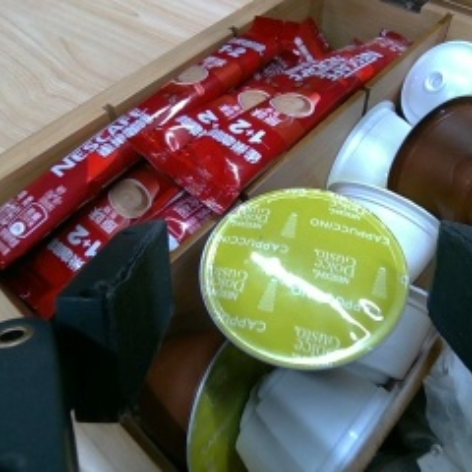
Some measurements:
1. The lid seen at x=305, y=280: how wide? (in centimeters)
5.2
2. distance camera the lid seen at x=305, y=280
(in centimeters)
10.6
